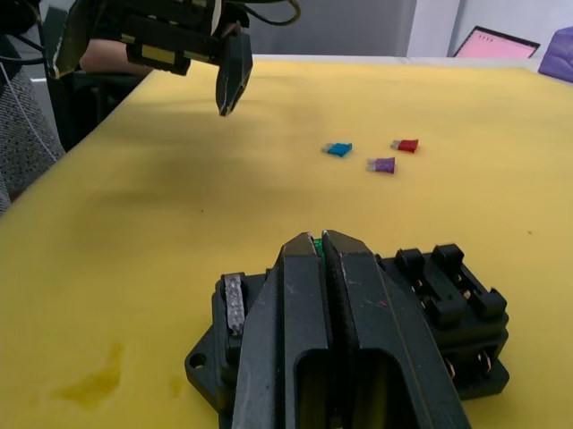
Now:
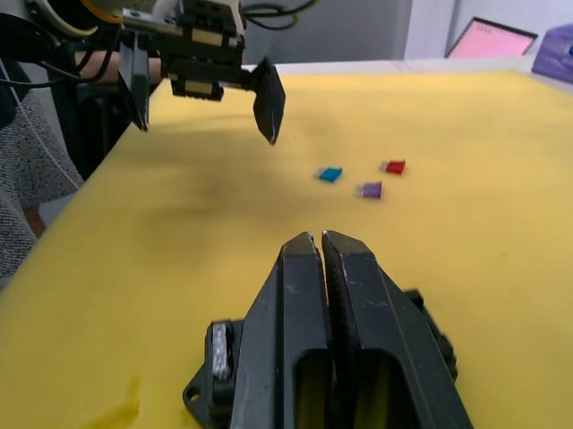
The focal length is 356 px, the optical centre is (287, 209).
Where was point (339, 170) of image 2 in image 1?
[349, 145]
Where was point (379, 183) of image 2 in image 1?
[391, 159]
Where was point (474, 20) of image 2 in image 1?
[476, 29]
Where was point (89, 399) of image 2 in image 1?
[61, 365]
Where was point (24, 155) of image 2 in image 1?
[12, 136]
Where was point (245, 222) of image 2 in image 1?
[248, 190]
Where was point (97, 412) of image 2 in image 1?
[69, 380]
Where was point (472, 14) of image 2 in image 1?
[474, 24]
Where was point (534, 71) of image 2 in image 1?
[540, 72]
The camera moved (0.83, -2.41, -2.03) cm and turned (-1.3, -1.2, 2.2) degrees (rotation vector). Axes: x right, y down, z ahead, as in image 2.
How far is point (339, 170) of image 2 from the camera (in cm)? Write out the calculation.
Same point in image 1: (349, 145)
Lens distortion: small
Without the rotation = (349, 145) rotated by (1.3, 1.2, -2.2) degrees = (354, 134)
Shift in y = 134 - 170 = -36 px
Pixels from centre = 134 - 209 = -75 px
Depth = (focal length * move down - pixels from centre * move ahead) / shift = (356 * (-2.41) - (-75) * (-2.03)) / (-36) = (-857.96 - 152.25) / (-36) = -1010.21 / (-36) = 28.1 cm
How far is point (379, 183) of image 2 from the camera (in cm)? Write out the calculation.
Same point in image 1: (391, 159)
Lens distortion: small
Without the rotation = (391, 159) rotated by (1.3, 1.2, -2.2) degrees = (397, 146)
Shift in y = 146 - 183 = -37 px
Pixels from centre = 146 - 209 = -63 px
Depth = (focal length * move down - pixels from centre * move ahead) / shift = (356 * (-2.41) - (-63) * (-2.03)) / (-37) = (-857.96 - 127.89) / (-37) = -985.85 / (-37) = 26.6 cm
